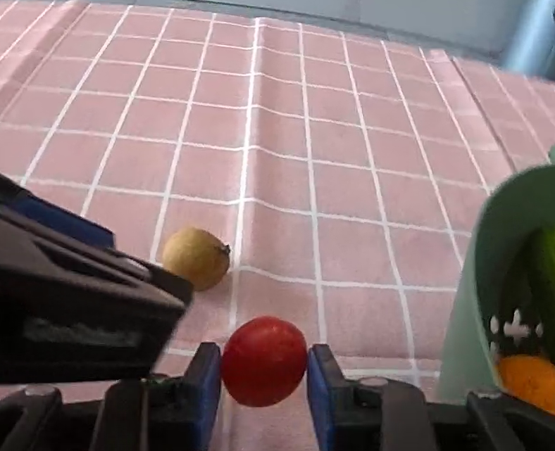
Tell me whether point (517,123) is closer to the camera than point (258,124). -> no
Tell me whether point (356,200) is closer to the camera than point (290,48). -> yes
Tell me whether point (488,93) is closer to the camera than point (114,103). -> no
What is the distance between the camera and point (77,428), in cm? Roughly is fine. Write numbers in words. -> eight centimetres
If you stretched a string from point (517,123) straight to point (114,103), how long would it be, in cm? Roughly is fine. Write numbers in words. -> thirty centimetres
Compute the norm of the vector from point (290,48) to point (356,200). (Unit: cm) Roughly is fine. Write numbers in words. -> eighteen centimetres
